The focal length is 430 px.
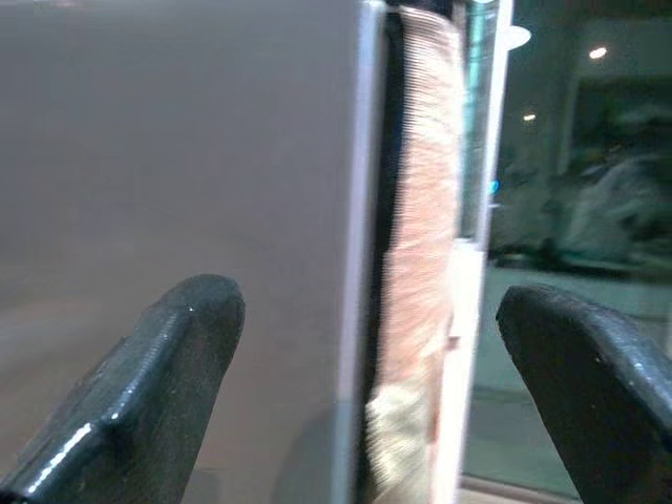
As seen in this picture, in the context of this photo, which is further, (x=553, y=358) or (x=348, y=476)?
(x=348, y=476)

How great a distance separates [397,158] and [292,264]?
8.2cm

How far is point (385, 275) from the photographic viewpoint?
9.09 inches

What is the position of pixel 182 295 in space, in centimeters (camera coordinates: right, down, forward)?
(-3.0, 0.8, 8.1)

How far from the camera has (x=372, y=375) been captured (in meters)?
0.240

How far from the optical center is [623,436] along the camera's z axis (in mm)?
62

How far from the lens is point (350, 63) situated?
0.717ft

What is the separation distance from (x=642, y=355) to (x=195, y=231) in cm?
23.3

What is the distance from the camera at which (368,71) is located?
21.8cm

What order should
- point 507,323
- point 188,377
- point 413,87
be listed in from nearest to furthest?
1. point 188,377
2. point 507,323
3. point 413,87

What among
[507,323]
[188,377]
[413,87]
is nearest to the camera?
[188,377]

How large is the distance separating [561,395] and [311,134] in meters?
0.184

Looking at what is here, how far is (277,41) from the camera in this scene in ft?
0.737

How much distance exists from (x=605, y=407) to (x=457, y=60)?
228 mm

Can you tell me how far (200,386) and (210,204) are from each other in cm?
18.7

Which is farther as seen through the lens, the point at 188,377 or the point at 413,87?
the point at 413,87

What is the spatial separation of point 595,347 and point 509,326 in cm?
3.0

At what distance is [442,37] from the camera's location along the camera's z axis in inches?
8.84

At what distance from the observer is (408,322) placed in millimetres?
240

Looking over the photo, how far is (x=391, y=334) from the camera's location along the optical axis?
23.8cm

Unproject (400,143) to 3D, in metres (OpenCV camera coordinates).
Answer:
(0.031, -0.057, 0.219)

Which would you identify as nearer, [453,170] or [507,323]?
[507,323]

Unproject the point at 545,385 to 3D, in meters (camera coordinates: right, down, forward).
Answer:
(0.040, 0.026, 0.083)
